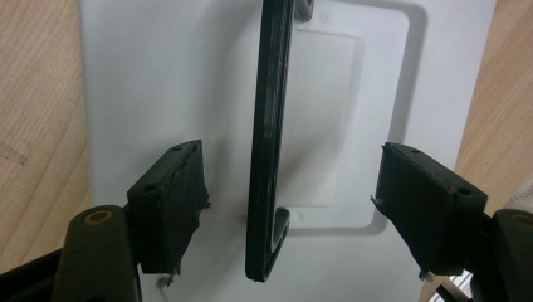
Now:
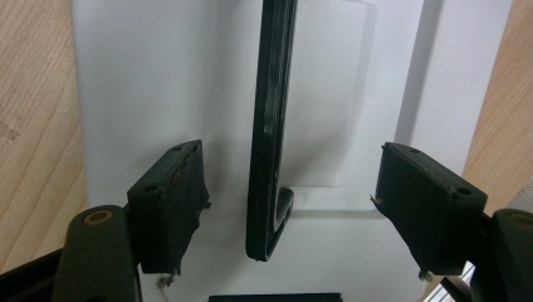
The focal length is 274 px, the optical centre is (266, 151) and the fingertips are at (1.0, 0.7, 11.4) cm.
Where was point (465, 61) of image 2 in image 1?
[448, 86]
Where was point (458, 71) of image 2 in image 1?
[441, 95]
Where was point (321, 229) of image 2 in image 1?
[317, 245]
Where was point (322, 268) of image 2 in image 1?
[319, 282]
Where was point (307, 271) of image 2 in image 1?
[304, 285]
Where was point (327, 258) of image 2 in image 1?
[323, 272]
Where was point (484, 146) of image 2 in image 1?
[470, 162]
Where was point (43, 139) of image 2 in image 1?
[51, 163]
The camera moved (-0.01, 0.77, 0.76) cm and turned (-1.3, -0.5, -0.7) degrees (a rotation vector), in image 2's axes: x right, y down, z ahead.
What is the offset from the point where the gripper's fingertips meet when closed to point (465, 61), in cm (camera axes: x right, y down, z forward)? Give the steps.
Same point in image 1: (448, 86)
Lens distortion: small
Without the rotation = (448, 86) rotated by (1.3, 0.5, 0.7) degrees = (453, 81)
Disparity in y = 81 - 61 = 20 px
Pixels from centre = 81 - 151 = -70 px
Depth = (focal length × move down - pixels from centre × move ahead) / disparity = (274 × 0.77 - (-70) × 0.76) / 20 = (210.98 - (-53.2)) / 20 = 264.18 / 20 = 13.2 cm
Right of the camera = (x - centre x) × depth / focal length = (465 - 266) × 13.2 / 274 = 9.6 cm
Down from the camera = (y - centre y) × depth / focal length = (61 - 151) × 13.2 / 274 = -4.3 cm
From the fingertips = (right, down, depth) - fingertips = (9.6, -4.3, 13.2) - (1.0, 0.7, 11.4) = (8.6, -5.0, 1.8) cm
Would the fingertips close on that exact spot? no
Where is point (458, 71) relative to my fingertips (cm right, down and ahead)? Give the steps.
Same point in image 1: (441, 95)
Lens distortion: small
Without the rotation = (441, 95) rotated by (1.3, 0.5, 0.7) degrees = (446, 90)
Disparity in y = 90 - 71 = 19 px
Pixels from centre = 90 - 151 = -61 px
Depth = (focal length × move down - pixels from centre × move ahead) / disparity = (274 × 0.77 - (-61) × 0.76) / 19 = (210.98 - (-46.36)) / 19 = 257.34 / 19 = 13.5 cm
Right of the camera ≈ 9.6 cm
Down from the camera ≈ -4.0 cm
From the fingertips = (right, down, depth) - fingertips = (9.6, -4.0, 13.5) - (1.0, 0.7, 11.4) = (8.6, -4.7, 2.1) cm
Would the fingertips close on that exact spot? no
